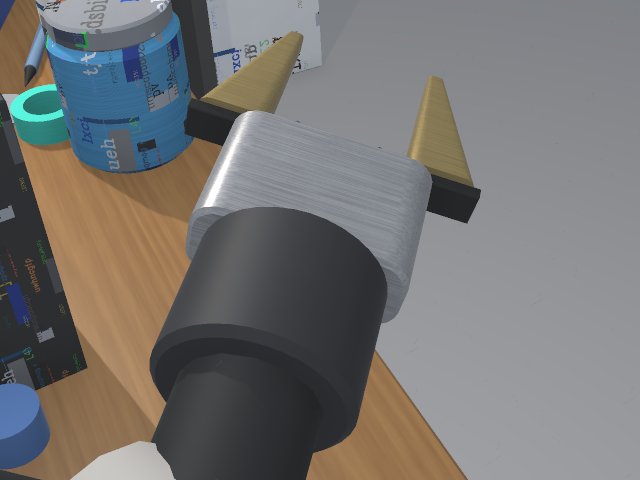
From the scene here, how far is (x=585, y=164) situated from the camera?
2010mm

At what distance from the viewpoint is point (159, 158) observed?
2.001ft

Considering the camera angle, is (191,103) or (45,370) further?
(45,370)

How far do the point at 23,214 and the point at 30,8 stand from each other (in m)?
0.46

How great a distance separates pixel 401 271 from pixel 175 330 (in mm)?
86

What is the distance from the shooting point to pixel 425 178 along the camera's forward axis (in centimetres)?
36.9

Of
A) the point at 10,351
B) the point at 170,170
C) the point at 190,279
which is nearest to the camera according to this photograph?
the point at 190,279

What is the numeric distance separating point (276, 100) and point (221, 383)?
0.503 feet

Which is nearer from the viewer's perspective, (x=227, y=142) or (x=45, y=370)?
(x=227, y=142)

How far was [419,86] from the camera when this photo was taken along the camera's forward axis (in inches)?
90.04

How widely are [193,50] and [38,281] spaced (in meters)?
1.73

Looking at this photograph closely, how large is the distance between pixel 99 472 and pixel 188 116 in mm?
169

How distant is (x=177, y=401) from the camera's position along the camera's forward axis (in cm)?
28.7

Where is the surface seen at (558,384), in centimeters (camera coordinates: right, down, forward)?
(39.3, 23.8, 154.8)

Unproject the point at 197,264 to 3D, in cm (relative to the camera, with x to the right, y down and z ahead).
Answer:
(-4.1, 0.8, 31.7)

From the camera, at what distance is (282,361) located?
0.944 feet

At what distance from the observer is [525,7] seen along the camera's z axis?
2577mm

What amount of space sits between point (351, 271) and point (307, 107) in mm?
1954

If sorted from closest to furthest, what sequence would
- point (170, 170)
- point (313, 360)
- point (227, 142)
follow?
point (313, 360) < point (227, 142) < point (170, 170)

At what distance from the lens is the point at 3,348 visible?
0.45m

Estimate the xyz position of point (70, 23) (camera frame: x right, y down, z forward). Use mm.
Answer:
(-148, -128, 557)

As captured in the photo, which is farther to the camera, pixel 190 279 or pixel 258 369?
pixel 190 279

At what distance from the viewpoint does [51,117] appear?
63.9cm
